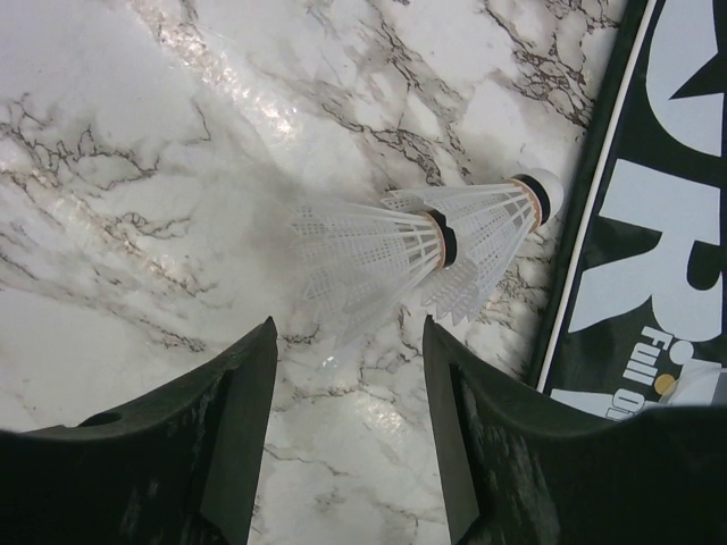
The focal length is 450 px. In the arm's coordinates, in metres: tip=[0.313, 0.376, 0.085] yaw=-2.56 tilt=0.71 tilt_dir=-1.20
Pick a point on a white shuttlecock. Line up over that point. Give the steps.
White shuttlecock: pixel (377, 260)
Spot straight below the gripper: (329, 292)
Offset right in the image ≈ 0.018 m
Offset up in the image ≈ 0.018 m
Image right, in the arm's axes = (cos(yaw), sin(yaw)) = (cos(-2.56), sin(-2.56)) = (-0.836, -0.549)
Image up, in the arm's axes = (-sin(yaw), cos(yaw)) = (0.549, -0.836)
Move = offset right × image right + offset up × image up = 0.018 × (-0.836, -0.549) + 0.018 × (0.549, -0.836) = (-0.005, -0.025) m
Goal = tip + move = (0.313, 0.376) + (-0.005, -0.025) = (0.308, 0.351) m
Length of the move = √((-0.005)² + (-0.025)²) = 0.025 m
Already lined up (within 0.02 m)? 0.025 ≥ 0.02, so no
